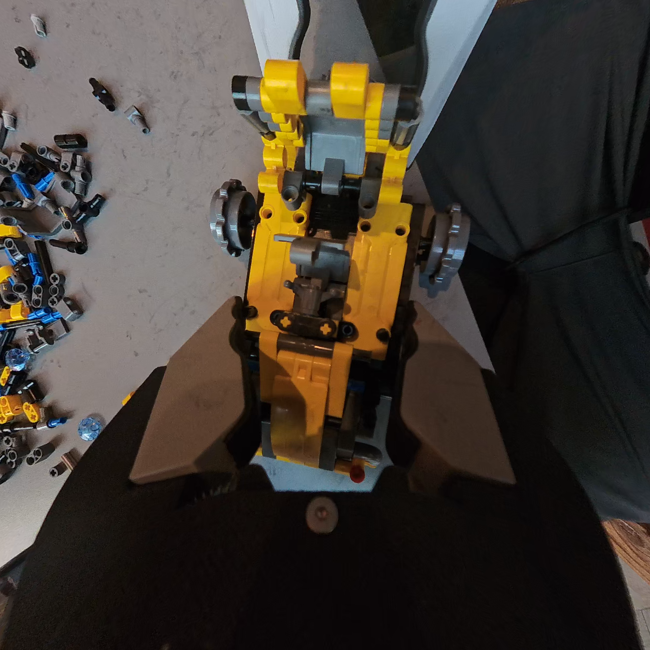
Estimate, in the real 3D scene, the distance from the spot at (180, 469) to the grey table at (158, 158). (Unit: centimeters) ~20.0 centimeters
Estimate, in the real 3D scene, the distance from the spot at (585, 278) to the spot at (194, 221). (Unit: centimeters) ~32.2 centimeters
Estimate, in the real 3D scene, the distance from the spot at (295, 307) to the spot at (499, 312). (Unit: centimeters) ~26.6 centimeters
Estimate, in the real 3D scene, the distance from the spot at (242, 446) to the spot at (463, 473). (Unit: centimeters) ~5.3 centimeters
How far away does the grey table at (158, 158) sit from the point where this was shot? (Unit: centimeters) Estimated at 17.9 centimeters.
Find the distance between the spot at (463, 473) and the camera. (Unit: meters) Roughly 0.060 meters from the viewpoint.
